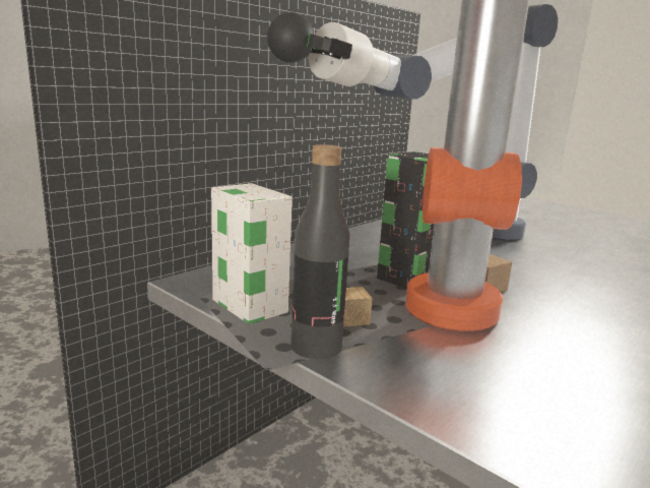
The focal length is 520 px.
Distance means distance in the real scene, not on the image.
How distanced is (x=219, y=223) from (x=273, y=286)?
0.106m

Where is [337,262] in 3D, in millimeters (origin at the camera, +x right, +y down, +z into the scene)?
(13, 20, 548)

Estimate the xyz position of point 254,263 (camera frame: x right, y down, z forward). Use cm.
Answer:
(-8.6, 2.4, 62.7)

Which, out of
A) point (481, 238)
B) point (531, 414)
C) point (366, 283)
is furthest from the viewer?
point (366, 283)

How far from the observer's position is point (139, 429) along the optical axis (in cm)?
120.7

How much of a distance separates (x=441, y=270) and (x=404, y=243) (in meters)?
0.110

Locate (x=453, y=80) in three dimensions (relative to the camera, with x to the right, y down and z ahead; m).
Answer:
(0.155, -0.196, 0.623)

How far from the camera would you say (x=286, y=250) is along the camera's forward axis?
0.656 metres

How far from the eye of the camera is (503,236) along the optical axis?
1.062m

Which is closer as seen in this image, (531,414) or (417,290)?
(531,414)

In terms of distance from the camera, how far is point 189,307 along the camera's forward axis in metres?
0.695

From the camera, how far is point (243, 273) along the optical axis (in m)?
0.637

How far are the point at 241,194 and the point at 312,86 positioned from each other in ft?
2.649

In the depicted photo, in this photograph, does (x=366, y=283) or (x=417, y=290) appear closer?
(x=417, y=290)

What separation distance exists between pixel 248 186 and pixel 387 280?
10.65 inches

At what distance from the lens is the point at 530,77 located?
97.9 cm

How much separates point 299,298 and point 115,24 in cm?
69.4

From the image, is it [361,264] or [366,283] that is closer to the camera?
[366,283]

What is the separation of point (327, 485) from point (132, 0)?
120.4cm

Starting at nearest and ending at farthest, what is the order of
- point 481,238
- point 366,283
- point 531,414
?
point 531,414, point 481,238, point 366,283

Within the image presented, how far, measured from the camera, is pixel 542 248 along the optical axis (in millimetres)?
1027

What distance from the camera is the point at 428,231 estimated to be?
76.3 cm

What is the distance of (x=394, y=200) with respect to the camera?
770 millimetres
